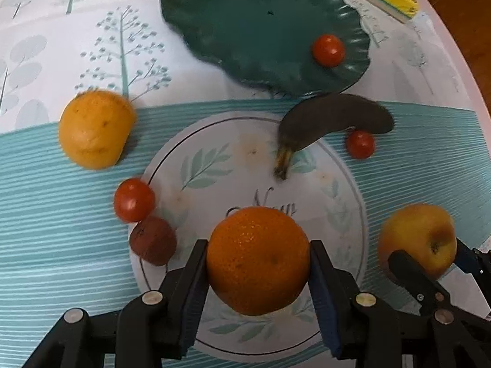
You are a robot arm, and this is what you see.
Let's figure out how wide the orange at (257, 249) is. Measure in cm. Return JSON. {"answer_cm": 4.0}
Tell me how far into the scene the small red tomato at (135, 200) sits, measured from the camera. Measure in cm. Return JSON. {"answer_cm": 15.9}
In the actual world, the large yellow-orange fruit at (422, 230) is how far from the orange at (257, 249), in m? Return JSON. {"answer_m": 0.133}
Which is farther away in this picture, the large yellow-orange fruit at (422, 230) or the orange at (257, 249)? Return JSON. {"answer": "large yellow-orange fruit"}
